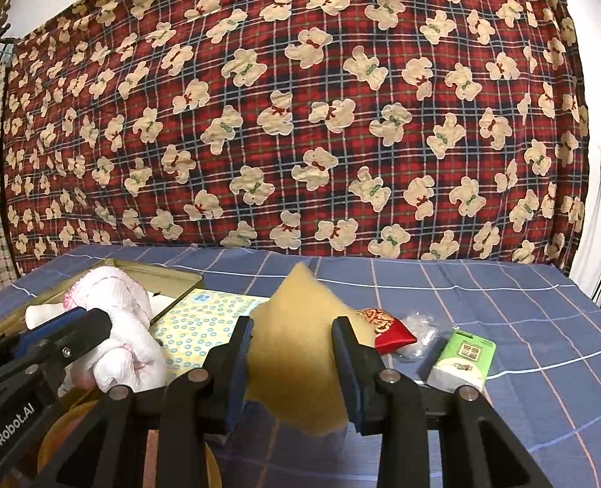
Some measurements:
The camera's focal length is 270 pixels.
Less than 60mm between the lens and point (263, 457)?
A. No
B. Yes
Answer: A
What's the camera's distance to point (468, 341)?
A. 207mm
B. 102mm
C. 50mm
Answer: A
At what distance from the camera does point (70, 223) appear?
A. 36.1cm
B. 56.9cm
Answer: B
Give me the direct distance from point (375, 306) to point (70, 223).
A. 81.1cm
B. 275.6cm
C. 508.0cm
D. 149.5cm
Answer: A
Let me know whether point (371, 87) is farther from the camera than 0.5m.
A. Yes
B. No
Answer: B
